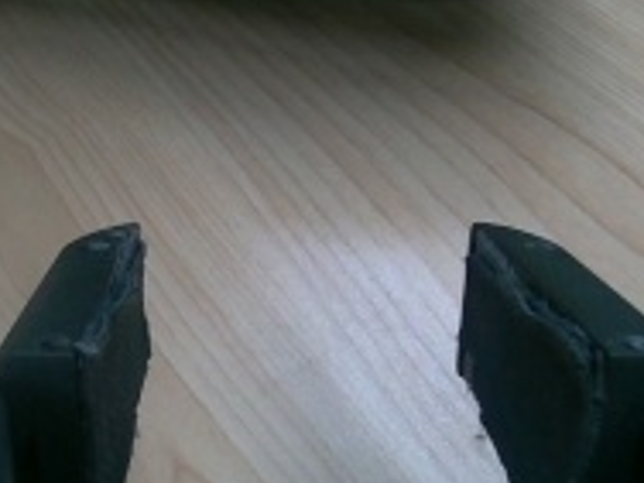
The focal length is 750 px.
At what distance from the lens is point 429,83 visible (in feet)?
0.687

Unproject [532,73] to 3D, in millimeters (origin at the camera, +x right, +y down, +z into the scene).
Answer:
(56, -45, 208)

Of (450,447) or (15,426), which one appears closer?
(15,426)

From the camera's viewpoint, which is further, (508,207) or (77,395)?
(508,207)

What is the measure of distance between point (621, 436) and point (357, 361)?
0.311 feet

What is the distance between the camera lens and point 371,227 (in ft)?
0.612

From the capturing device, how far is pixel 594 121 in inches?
7.80

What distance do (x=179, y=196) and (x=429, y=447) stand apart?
0.295 feet

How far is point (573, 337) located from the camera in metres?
0.079

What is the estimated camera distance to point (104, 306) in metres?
0.078

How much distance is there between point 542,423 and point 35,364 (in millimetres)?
54

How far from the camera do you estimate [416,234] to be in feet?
0.605

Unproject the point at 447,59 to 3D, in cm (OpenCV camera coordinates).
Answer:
(3.4, -5.1, 21.4)

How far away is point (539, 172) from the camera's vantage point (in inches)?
7.52

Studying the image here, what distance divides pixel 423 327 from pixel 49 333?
0.113 metres

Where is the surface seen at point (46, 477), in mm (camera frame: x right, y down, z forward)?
(-27, 23, 70)

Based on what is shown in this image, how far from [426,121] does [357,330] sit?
2.50 inches

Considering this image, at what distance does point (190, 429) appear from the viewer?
0.163 meters

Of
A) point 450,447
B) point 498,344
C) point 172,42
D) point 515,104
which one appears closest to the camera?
point 498,344

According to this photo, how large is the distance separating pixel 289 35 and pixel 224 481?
13.2cm

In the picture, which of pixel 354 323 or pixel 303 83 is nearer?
pixel 354 323

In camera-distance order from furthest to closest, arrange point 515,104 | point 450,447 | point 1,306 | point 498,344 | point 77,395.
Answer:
1. point 515,104
2. point 1,306
3. point 450,447
4. point 498,344
5. point 77,395

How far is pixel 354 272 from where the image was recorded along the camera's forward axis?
180mm
